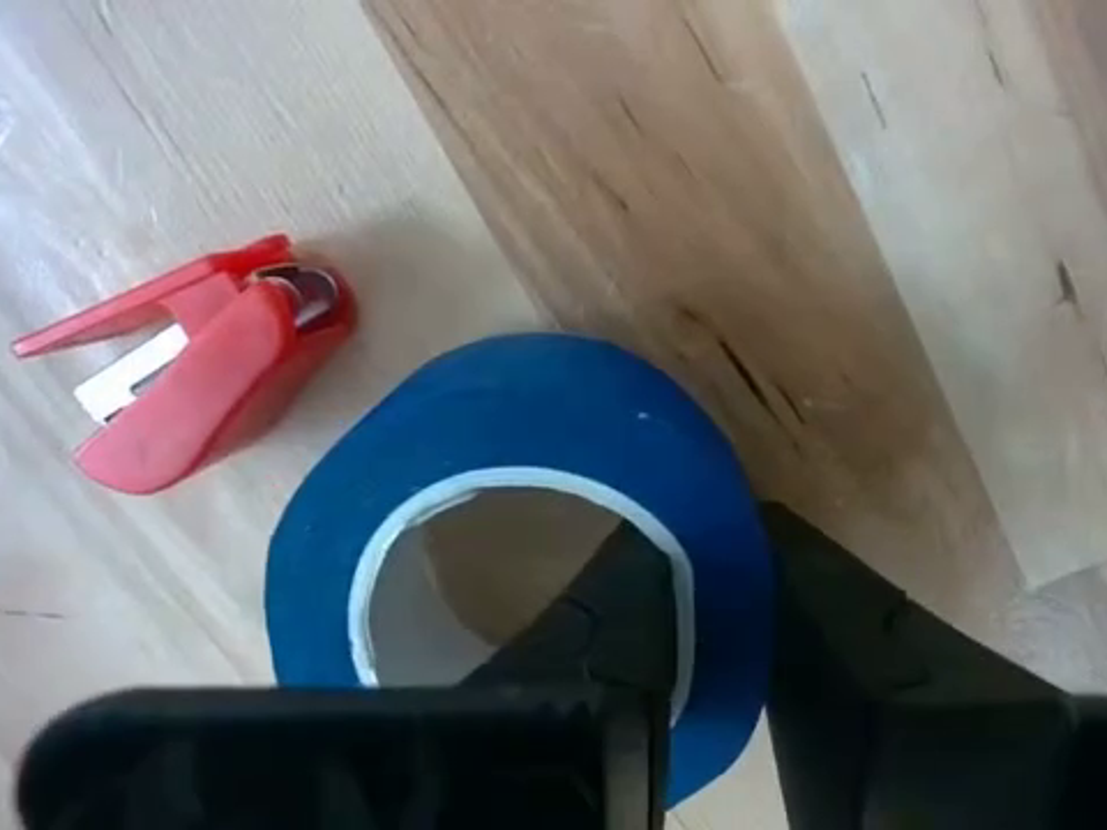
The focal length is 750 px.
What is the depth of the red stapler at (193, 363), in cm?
9.1
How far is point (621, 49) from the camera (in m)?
0.087
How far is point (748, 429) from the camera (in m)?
0.100
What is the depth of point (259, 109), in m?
0.093
